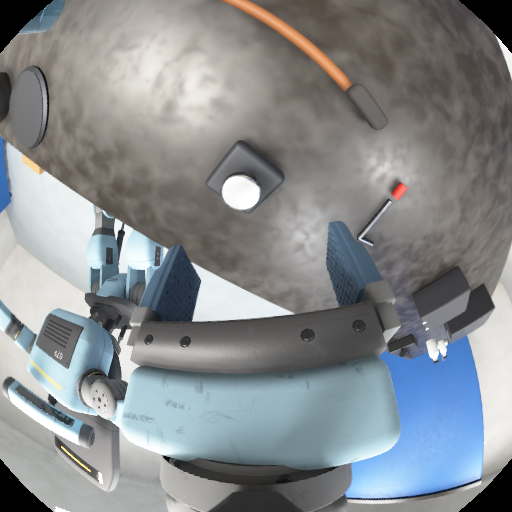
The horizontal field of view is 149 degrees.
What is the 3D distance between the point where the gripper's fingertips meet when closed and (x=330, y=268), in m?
0.050

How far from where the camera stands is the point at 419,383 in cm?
120.2

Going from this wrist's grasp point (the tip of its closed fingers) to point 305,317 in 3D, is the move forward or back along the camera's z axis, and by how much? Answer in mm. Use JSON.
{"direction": "back", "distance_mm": 68}

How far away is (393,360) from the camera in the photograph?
5.231 feet

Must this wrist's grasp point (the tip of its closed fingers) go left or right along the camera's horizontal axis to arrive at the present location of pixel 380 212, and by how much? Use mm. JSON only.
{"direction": "right", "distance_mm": 200}

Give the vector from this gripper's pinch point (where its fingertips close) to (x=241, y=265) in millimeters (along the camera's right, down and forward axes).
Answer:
(-30, 20, 265)

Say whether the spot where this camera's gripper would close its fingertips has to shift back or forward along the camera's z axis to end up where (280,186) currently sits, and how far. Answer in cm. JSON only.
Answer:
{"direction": "forward", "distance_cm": 13.4}

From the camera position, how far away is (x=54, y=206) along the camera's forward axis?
133.8cm

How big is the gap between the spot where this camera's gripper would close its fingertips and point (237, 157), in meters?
0.144

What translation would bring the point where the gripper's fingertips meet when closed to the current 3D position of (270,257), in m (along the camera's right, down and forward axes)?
(0.027, 0.004, 0.243)

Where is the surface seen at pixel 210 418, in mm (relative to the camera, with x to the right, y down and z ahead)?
(-13, 47, 42)

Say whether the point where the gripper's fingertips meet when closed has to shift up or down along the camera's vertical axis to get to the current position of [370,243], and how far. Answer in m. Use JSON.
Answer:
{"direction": "up", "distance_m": 0.022}

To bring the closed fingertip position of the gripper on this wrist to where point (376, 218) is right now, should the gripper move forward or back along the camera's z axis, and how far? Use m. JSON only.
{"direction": "forward", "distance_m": 0.146}

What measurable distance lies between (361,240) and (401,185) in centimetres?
12.2

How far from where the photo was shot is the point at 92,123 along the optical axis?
17.7 centimetres

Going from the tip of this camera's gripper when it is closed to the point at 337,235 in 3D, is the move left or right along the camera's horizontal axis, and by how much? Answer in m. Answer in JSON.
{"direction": "right", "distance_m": 0.044}

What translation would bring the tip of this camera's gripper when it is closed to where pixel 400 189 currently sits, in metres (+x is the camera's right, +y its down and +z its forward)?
(0.217, -0.099, 0.097)

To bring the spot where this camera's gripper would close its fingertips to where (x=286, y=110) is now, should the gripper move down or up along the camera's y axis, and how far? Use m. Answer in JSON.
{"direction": "up", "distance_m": 0.171}
